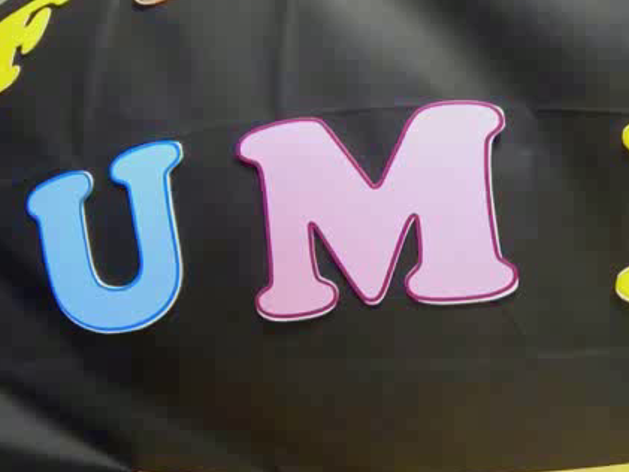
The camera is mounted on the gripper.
In this image, the depth of pixel <326, 70> is roughly 0.64 m.
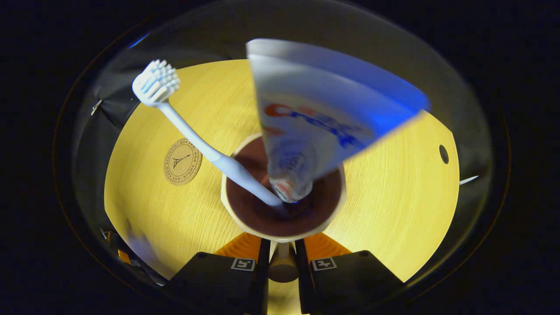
In this image, the depth of the coaster at <182, 160> is roughly 0.20 m.
